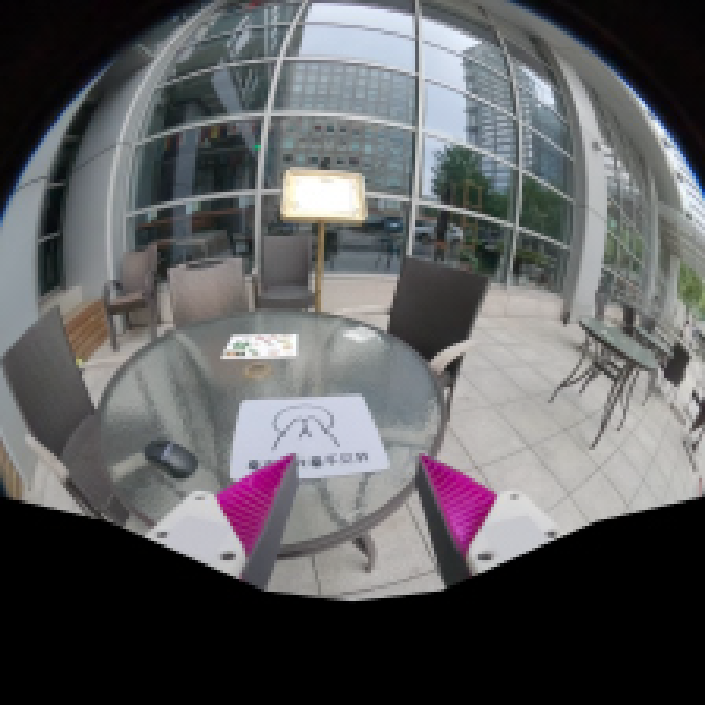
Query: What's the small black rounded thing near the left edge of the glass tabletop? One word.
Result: Mouse
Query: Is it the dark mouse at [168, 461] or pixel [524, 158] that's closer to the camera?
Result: the dark mouse at [168, 461]
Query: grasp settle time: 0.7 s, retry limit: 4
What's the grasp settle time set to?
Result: The grasp settle time is 0.7 s.
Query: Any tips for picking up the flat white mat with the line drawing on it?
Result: Slide it to the table edge so one finger can get underneath, then pinch it gently.
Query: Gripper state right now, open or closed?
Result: The gripper is open.
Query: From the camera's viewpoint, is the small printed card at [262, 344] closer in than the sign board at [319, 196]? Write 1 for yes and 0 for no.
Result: 1
